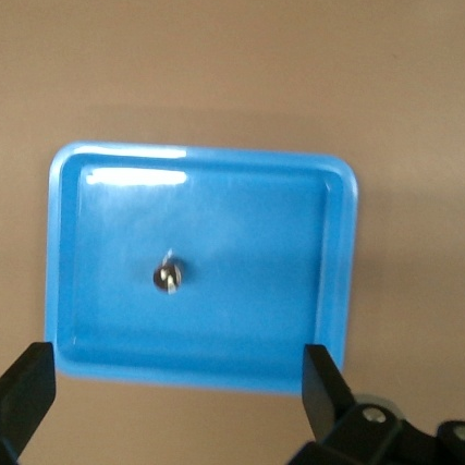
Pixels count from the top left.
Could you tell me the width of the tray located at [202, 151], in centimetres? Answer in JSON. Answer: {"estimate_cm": 33.5}
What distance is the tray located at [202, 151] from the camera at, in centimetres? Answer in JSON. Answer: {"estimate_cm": 44.8}
